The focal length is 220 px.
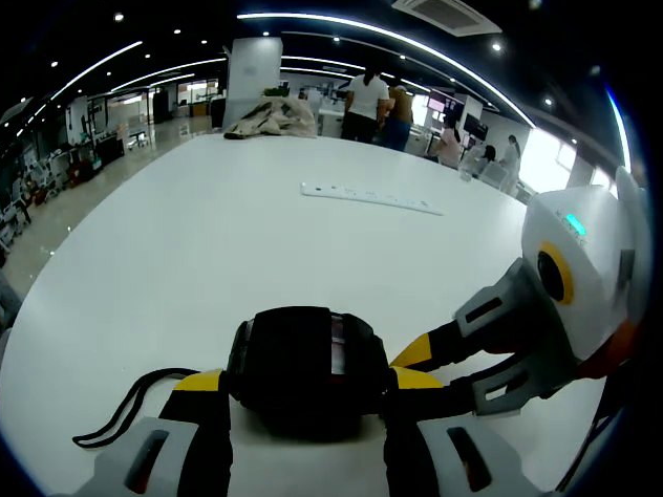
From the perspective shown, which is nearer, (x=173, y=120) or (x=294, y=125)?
(x=294, y=125)

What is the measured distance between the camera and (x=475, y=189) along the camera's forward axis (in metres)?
0.788

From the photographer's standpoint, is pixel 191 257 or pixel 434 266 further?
pixel 434 266

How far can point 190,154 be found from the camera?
513mm

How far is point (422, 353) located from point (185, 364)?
0.583 ft

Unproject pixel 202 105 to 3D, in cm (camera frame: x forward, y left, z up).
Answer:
(419.7, 322.4, 382.1)

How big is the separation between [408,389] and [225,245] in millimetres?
238

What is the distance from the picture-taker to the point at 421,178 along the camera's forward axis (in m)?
0.630

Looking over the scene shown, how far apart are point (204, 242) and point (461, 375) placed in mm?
318

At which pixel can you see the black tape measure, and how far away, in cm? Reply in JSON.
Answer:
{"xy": [305, 355], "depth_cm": 7.6}

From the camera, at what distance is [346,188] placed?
0.429 metres

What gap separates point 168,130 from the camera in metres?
3.518

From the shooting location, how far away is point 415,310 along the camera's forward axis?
0.712ft

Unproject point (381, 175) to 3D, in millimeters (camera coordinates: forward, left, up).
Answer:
(547, -130, 189)

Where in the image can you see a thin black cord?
[122,412]

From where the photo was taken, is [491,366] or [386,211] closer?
[491,366]

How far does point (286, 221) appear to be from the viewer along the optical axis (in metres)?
0.301

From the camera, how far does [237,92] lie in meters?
3.808

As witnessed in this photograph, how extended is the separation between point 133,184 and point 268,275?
44.9 cm
